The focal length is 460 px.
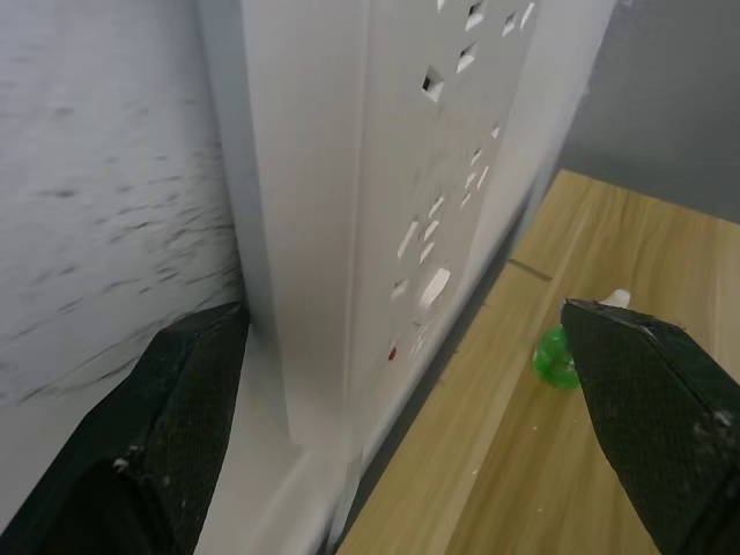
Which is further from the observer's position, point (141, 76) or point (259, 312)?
point (259, 312)

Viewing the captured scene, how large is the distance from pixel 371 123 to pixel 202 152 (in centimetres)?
2.9

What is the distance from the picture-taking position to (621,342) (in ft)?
0.26

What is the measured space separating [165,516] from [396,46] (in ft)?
0.24

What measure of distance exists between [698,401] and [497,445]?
0.29 metres

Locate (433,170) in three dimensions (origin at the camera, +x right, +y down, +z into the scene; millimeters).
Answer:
(14, -23, 98)

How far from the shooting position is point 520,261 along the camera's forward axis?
18.17 inches

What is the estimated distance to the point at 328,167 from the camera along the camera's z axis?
72 mm

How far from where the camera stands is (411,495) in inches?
11.86

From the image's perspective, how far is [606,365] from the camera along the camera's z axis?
0.08 m

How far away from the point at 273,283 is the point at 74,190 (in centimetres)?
3.4

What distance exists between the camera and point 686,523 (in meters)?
0.06

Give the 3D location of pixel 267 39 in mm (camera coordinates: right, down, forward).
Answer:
(-13, -31, 59)

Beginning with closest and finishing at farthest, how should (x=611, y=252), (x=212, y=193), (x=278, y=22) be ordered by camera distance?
1. (x=278, y=22)
2. (x=212, y=193)
3. (x=611, y=252)

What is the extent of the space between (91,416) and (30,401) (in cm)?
2.0

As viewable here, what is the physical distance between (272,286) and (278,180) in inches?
0.85

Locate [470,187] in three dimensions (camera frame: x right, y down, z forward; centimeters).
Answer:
(3.1, -2.8, 14.0)

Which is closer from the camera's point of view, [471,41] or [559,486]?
[471,41]

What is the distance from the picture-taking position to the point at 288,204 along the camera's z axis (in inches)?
2.94

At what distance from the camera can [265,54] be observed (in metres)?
0.06

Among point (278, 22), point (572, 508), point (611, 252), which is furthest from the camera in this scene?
point (611, 252)

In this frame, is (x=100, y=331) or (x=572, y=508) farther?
(x=572, y=508)

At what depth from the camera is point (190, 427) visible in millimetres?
67
